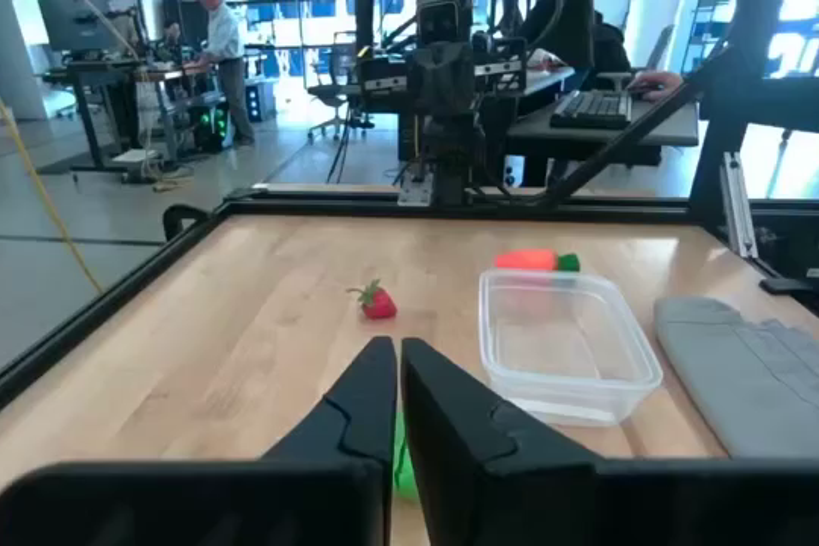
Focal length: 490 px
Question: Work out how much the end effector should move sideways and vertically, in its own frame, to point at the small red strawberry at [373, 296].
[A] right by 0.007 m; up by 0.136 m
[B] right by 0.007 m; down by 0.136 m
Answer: [B]

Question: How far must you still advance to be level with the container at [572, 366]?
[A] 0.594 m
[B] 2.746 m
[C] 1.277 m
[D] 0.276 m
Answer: [D]

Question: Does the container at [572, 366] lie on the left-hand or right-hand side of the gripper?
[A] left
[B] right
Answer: [B]

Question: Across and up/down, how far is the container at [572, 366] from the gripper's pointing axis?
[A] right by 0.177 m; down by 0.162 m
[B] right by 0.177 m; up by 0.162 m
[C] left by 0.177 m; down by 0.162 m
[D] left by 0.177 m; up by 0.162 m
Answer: [A]

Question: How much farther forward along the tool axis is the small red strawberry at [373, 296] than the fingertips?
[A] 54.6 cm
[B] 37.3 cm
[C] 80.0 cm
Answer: [B]

